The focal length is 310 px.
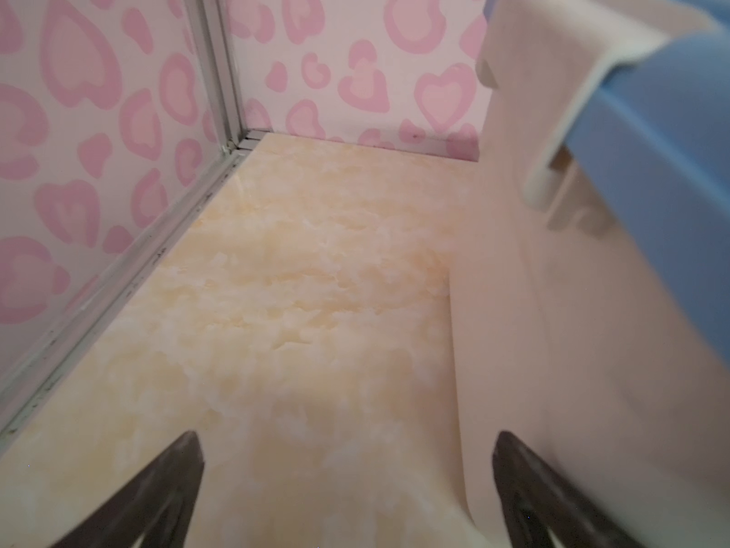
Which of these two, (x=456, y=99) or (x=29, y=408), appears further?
(x=456, y=99)

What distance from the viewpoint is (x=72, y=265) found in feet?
0.858

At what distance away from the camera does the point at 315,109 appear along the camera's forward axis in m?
0.426

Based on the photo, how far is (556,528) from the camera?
7.0 centimetres

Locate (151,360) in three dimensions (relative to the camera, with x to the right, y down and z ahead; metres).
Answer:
(-0.144, 0.054, 0.197)

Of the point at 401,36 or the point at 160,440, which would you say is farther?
the point at 401,36

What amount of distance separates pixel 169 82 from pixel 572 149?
42.0cm

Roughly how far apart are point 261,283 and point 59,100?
212mm

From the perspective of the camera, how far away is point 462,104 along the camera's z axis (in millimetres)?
397

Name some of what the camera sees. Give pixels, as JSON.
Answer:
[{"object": "box wall", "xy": [582, 355]}]

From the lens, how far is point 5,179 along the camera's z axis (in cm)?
20.3

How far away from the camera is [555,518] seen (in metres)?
0.070

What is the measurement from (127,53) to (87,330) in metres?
0.247

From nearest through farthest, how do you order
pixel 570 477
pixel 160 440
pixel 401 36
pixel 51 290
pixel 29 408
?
pixel 570 477 < pixel 160 440 < pixel 29 408 < pixel 51 290 < pixel 401 36

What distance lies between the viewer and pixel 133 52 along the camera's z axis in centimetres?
28.5

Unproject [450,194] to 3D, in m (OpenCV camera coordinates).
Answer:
(0.094, -0.084, 0.350)

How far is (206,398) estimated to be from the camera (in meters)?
0.184

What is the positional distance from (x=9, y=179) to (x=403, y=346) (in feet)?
1.007
